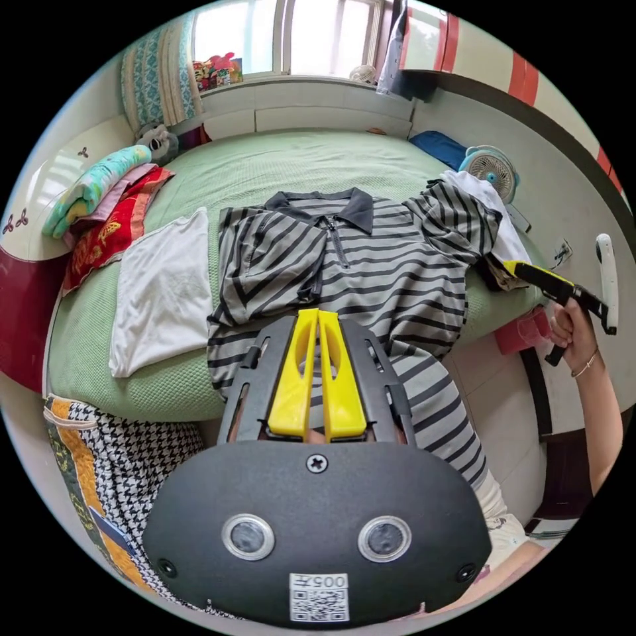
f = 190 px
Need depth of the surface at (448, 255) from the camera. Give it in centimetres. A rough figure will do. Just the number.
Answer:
41
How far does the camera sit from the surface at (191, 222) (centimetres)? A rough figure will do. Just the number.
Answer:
42
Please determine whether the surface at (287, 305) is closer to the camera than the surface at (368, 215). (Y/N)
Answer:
Y
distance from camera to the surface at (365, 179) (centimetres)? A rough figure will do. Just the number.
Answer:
61
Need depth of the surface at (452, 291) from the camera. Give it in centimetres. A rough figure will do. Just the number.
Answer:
40
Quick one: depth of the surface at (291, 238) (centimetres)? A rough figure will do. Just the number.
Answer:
43
